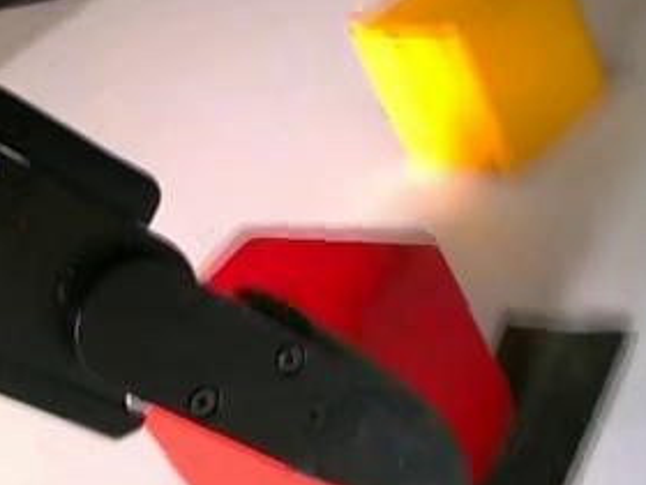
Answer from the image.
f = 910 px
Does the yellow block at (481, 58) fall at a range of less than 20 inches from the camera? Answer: yes
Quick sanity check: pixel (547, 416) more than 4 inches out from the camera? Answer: yes
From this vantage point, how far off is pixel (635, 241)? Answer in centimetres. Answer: ~20.4 centimetres
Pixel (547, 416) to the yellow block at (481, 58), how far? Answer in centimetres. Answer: ~8.8 centimetres
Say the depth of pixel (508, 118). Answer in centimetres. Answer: ~22.8 centimetres
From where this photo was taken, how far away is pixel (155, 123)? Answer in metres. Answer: ~0.369 metres
